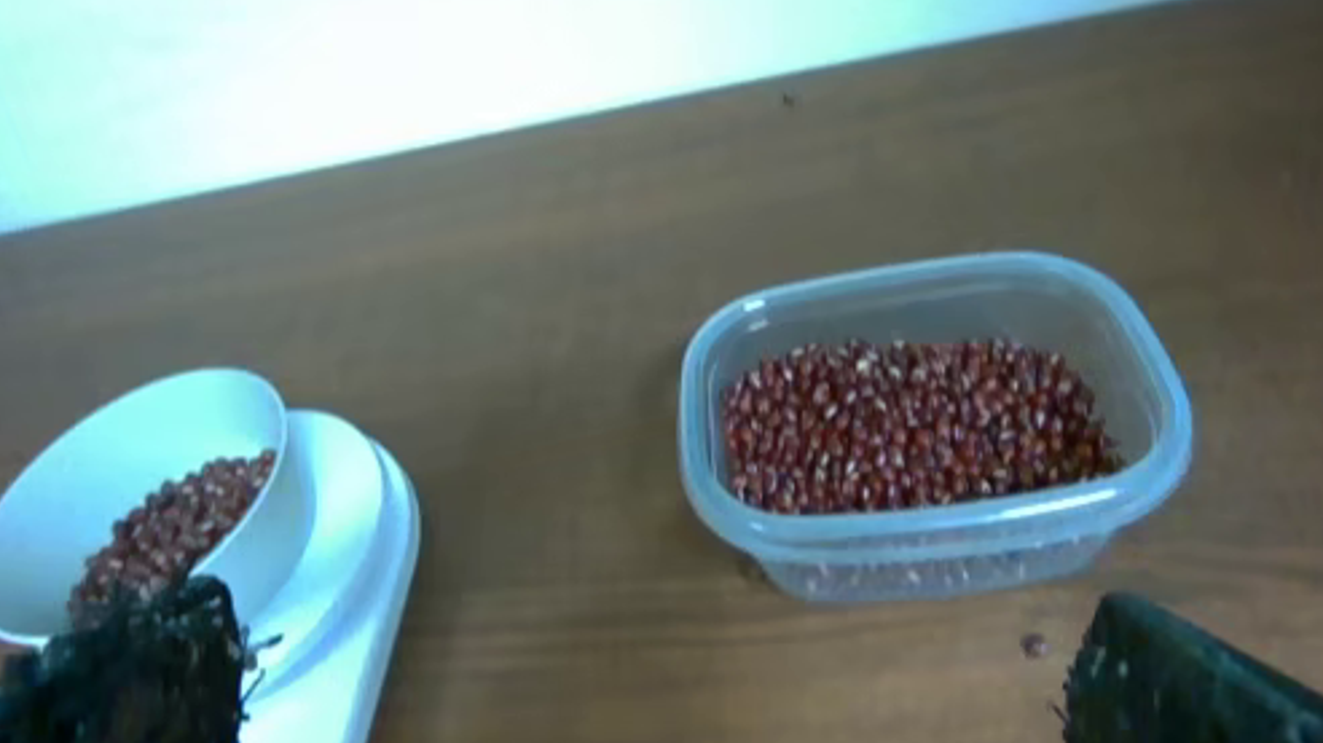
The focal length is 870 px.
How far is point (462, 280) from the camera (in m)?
0.52
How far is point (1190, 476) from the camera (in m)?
0.33
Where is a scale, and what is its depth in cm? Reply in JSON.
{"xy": [334, 610], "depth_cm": 32.7}
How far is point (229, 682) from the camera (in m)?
0.10
